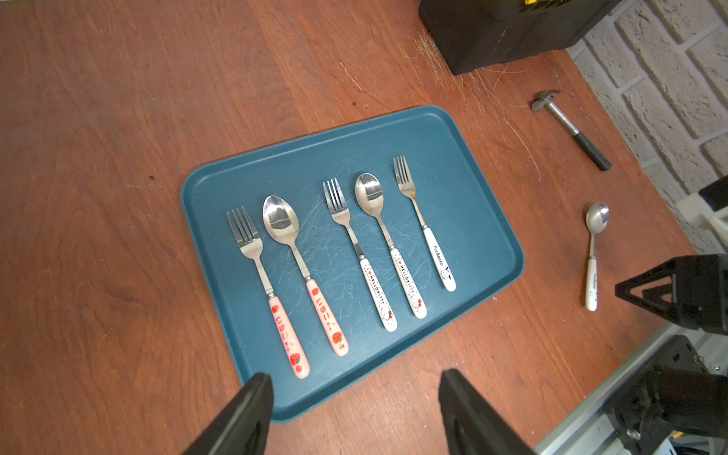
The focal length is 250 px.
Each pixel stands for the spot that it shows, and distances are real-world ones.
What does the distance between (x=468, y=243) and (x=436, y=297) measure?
0.290ft

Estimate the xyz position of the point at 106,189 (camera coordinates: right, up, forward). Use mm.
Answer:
(-267, 43, 269)

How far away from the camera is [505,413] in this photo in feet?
1.012

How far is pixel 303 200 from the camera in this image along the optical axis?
0.312m

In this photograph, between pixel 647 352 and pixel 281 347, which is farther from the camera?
pixel 647 352

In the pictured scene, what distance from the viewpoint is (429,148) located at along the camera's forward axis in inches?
14.93

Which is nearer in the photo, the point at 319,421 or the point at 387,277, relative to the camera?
the point at 319,421

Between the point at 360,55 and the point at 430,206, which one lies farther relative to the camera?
the point at 360,55

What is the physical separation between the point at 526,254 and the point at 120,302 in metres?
0.496

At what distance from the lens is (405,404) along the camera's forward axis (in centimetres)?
28.2

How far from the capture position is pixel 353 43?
0.403 metres

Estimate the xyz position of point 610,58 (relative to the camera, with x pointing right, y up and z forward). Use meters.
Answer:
(0.523, 0.339, 0.529)

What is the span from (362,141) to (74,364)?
0.368m

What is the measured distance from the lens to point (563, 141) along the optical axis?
1.525 ft

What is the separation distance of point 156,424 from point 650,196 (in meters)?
0.812

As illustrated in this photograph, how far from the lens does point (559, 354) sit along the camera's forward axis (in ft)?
1.140

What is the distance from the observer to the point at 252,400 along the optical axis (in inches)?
2.99

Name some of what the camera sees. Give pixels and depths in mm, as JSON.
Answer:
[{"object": "wooden table", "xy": [118, 158], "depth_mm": 280}]
